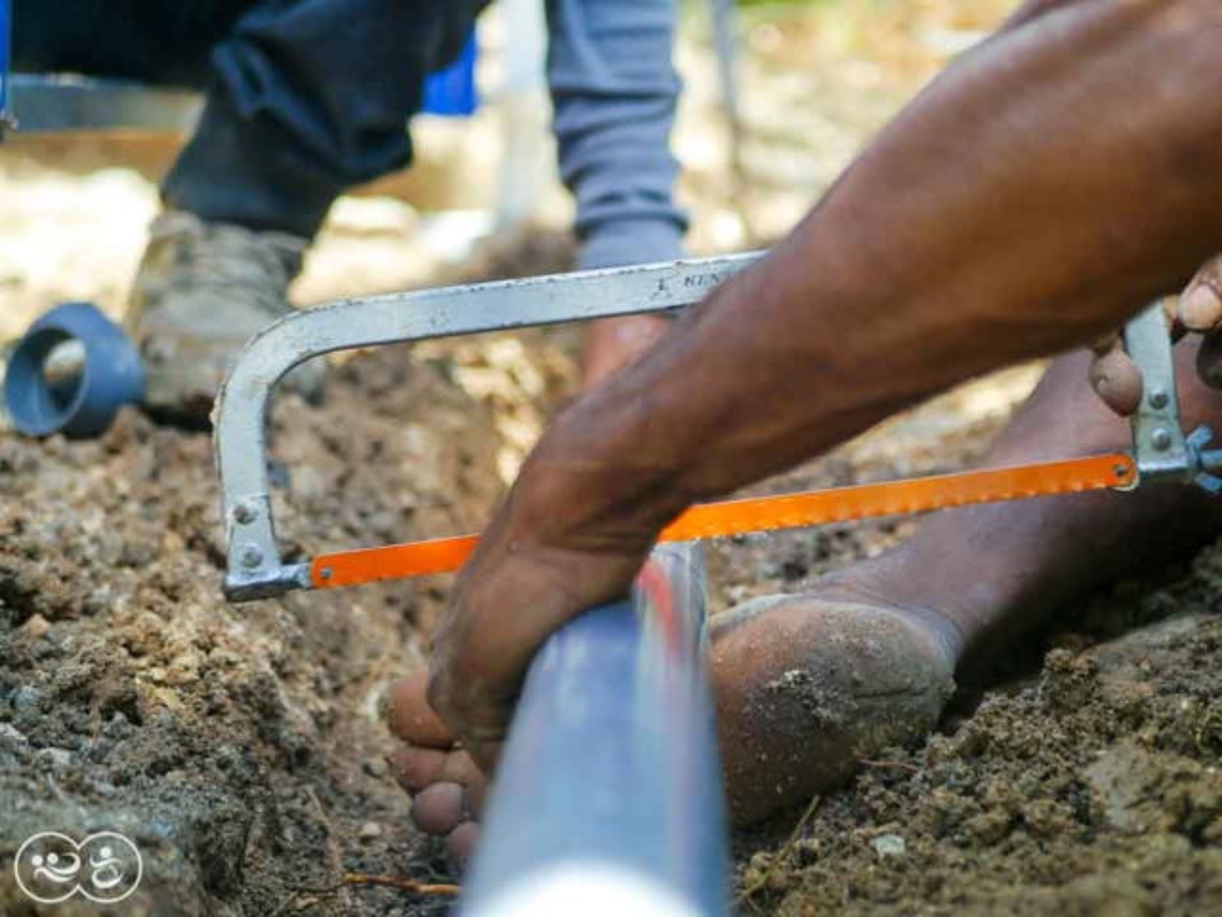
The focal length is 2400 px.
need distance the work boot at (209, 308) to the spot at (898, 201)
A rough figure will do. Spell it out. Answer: twenty-five inches
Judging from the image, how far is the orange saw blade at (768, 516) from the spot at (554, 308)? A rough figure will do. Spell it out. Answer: five inches
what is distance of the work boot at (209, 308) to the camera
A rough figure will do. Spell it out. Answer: fifty-one inches
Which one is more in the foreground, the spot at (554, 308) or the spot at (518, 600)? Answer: the spot at (518, 600)
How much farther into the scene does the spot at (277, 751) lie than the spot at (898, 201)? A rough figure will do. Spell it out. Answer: ten inches
